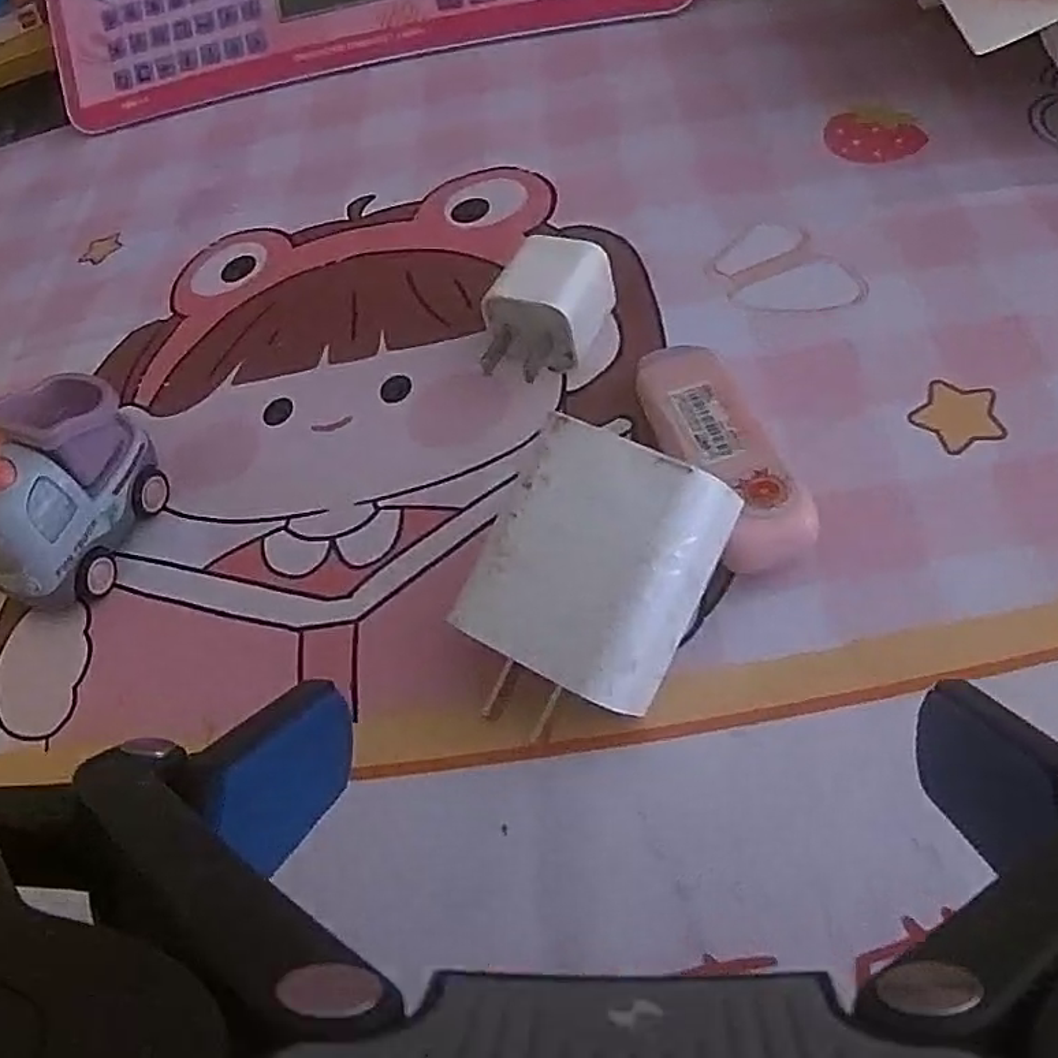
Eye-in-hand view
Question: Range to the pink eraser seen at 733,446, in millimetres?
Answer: 238

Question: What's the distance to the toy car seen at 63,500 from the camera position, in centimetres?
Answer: 24.0

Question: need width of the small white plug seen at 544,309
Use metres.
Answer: 0.037

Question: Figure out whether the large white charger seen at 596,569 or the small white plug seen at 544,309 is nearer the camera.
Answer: large white charger

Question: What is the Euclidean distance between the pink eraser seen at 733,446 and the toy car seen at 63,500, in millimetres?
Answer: 173

